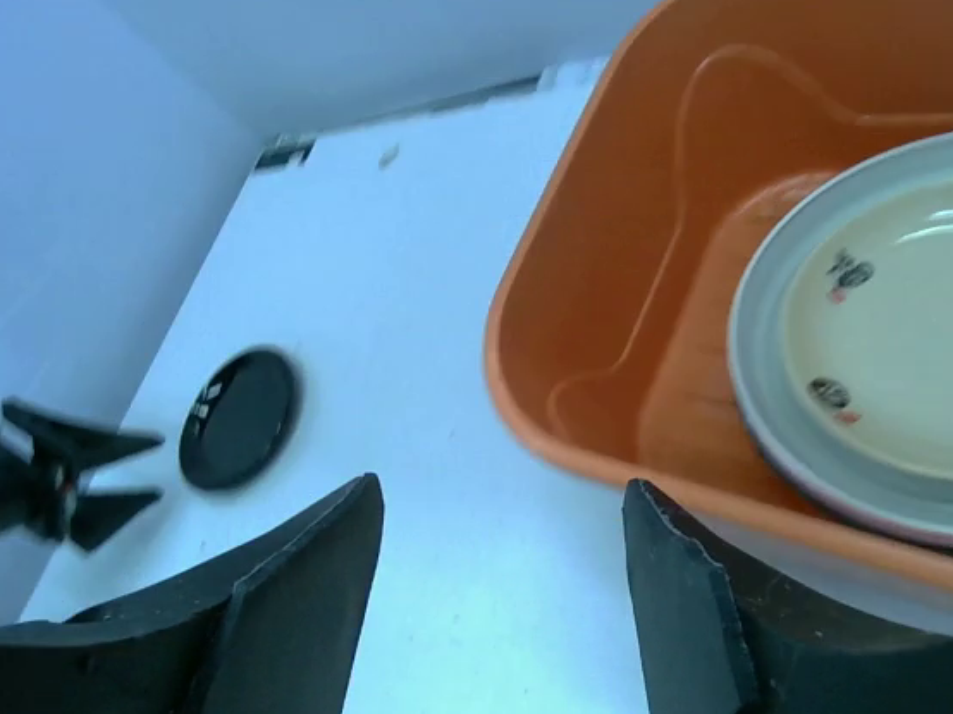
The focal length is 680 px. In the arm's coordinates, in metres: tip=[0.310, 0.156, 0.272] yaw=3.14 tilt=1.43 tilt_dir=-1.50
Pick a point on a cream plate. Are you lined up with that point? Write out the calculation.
Cream plate: at (933, 313)
Spot straight below the gripper: (761, 669)
Gap right in the picture ≈ 0.116 m
Gap up in the picture ≈ 0.136 m
Picture right, in the arm's axes = (cos(yaw), sin(yaw)) = (cos(3.14), sin(3.14)) = (-1.000, 0.002)
Picture up, in the arm's axes = (-sin(yaw), cos(yaw)) = (-0.002, -1.000)
Move = gap right × picture right + gap up × picture up = 0.116 × (-1.000, 0.002) + 0.136 × (-0.002, -1.000) = (-0.116, -0.136) m
Goal = tip + move = (0.310, 0.156) + (-0.116, -0.136) = (0.194, 0.020) m
Length of the move = √((-0.116)² + (-0.136)²) = 0.179 m
Lined up (within 0.02 m)? 0.179 ≥ 0.02, so no
